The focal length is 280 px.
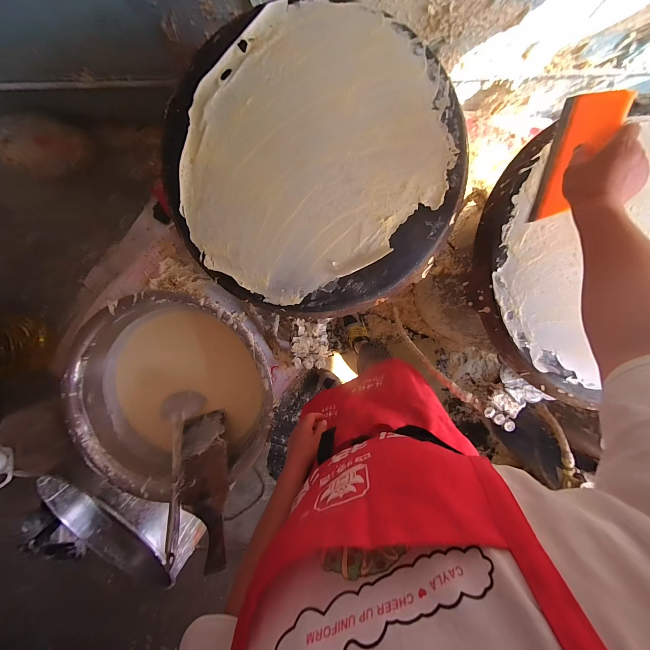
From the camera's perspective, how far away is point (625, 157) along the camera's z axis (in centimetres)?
36.1

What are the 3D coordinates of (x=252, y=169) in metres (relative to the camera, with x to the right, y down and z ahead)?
(-0.149, -0.319, 0.568)

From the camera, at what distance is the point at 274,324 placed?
2.972 ft

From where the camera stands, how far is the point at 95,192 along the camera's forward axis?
138.6 centimetres

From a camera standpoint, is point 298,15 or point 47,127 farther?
point 47,127

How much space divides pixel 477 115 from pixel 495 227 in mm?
917

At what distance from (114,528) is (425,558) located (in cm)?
135.2

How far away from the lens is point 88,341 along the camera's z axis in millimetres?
625

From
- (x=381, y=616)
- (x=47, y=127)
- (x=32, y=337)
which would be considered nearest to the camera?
(x=381, y=616)

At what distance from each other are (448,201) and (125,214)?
1.600 meters

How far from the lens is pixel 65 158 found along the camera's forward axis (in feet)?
4.214

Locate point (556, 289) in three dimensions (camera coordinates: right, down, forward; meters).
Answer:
(0.478, -0.073, 0.574)

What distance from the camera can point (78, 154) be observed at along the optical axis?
129.5 cm

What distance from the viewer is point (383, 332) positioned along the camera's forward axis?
136.0 centimetres

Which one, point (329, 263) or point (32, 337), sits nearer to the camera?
point (329, 263)

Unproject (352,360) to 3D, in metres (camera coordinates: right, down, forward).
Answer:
(0.135, 0.173, 1.361)

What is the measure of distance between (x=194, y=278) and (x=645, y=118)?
1033 mm

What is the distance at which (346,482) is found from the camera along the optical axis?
0.295 metres

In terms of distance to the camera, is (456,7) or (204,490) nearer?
(204,490)

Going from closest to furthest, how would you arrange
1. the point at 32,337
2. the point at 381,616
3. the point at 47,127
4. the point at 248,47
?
the point at 381,616, the point at 248,47, the point at 47,127, the point at 32,337

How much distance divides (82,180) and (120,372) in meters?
1.237

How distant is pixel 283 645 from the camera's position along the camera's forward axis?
18.8 centimetres

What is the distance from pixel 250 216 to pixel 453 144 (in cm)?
44.2
